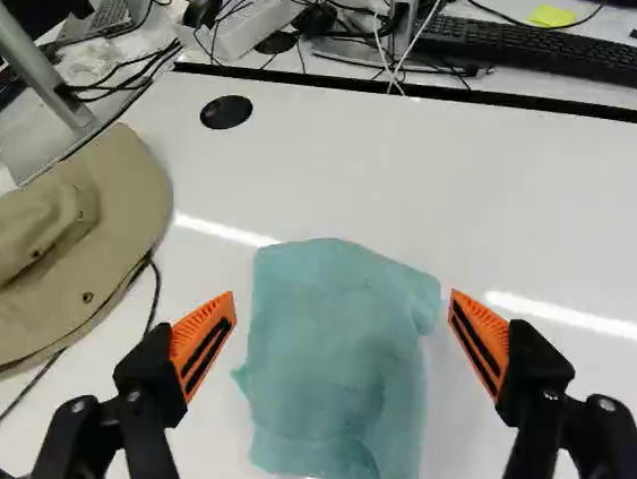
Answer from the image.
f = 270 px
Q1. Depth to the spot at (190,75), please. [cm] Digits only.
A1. 51.9

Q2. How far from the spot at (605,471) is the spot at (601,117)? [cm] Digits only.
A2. 53.6

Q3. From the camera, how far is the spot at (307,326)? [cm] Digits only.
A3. 22.4

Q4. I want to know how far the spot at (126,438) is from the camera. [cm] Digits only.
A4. 9.6

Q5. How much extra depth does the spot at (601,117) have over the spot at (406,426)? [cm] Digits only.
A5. 19.8

